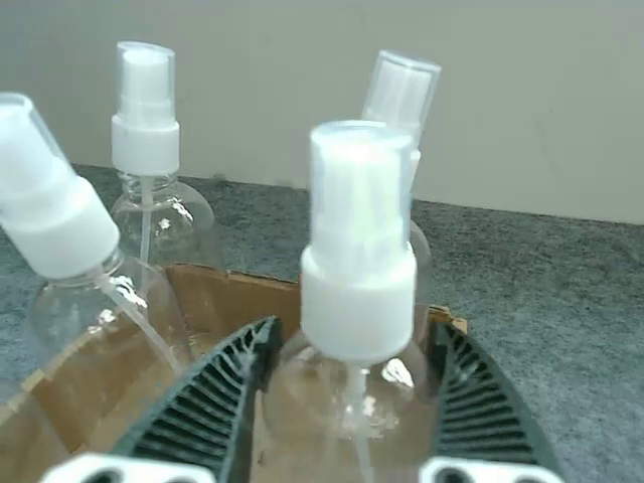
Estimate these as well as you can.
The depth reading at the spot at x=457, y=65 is 30.3 cm.
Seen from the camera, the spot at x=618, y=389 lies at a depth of 20.5 cm.
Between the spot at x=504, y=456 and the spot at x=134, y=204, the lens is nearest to the spot at x=504, y=456.
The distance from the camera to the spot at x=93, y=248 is 11.5 cm.
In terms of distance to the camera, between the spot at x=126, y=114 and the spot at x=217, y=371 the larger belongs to the spot at x=126, y=114.
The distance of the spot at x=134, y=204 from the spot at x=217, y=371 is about 8.9 cm.
